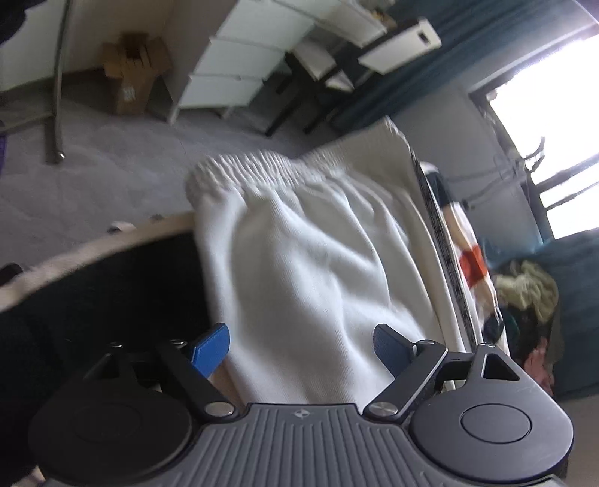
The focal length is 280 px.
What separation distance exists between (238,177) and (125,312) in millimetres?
138

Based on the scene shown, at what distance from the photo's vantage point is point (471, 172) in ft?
4.75

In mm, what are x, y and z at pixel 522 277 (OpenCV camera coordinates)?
(1212, 79, 1201)

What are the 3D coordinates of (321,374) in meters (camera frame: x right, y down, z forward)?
(0.013, 0.081, 0.193)

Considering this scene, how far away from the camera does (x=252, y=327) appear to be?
18.6 cm

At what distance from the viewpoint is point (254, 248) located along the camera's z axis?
0.650ft

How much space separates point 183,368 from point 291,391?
0.12 meters

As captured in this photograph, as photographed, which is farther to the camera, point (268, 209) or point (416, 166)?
point (416, 166)

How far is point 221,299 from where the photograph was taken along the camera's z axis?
6.98 inches

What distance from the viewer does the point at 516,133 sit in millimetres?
1259

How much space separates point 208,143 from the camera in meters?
1.09

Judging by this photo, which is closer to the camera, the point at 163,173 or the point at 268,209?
the point at 268,209

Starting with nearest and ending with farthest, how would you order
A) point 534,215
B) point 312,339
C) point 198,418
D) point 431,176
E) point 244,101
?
point 198,418 < point 312,339 < point 431,176 < point 244,101 < point 534,215

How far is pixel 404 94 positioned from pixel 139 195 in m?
1.56

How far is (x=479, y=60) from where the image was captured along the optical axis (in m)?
1.09

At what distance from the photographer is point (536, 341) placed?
112.6 cm

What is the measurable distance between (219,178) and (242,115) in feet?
4.26

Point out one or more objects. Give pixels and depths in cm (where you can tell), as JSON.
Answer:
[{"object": "white garment", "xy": [319, 269], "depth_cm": 22.3}, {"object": "window", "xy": [554, 123]}]
